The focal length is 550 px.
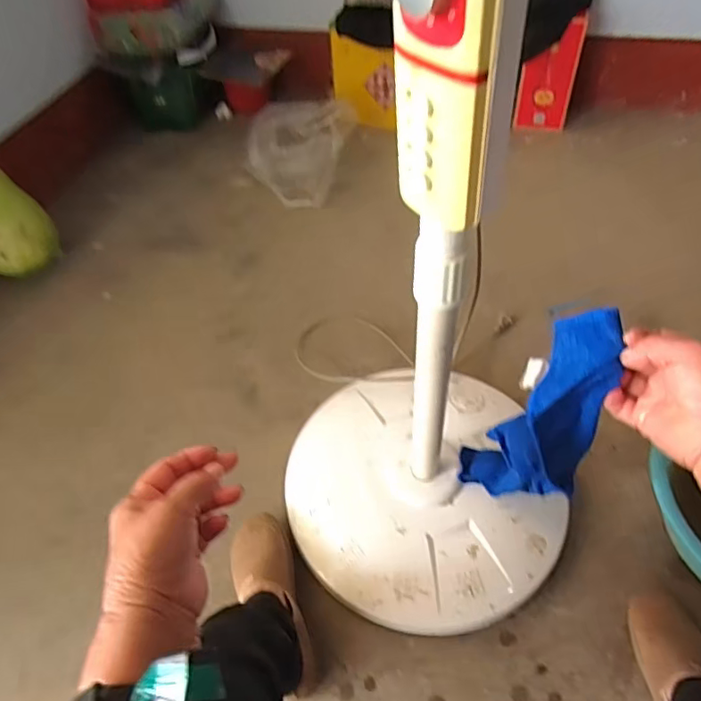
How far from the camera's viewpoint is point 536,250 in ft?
4.31

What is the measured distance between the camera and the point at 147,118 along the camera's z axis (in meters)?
1.65

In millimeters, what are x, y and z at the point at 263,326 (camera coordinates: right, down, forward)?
(-169, -46, 1076)

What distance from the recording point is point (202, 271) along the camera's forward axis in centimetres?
124.3

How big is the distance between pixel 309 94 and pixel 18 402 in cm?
119.0

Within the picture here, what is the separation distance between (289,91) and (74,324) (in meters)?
0.96

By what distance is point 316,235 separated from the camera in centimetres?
124.4

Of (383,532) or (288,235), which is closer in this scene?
(383,532)

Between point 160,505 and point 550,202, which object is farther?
point 550,202

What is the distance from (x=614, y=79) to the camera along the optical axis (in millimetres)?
1579

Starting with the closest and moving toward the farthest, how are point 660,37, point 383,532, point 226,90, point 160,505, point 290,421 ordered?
point 160,505 → point 383,532 → point 290,421 → point 660,37 → point 226,90

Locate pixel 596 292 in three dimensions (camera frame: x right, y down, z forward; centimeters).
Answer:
(55.1, -13.1, 124.3)

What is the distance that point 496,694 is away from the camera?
723 mm

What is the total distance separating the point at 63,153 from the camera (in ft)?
5.13

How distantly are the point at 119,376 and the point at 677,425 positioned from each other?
986 mm

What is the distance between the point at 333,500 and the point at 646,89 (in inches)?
58.41

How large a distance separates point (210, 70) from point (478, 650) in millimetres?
1664

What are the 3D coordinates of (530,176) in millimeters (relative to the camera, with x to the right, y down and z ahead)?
(467, -453, 1440)

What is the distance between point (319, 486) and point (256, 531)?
11.5cm

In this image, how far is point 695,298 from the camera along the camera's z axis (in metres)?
1.15

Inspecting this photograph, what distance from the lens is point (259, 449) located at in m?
0.98

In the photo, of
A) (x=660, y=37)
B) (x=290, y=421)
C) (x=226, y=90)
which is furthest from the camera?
(x=226, y=90)
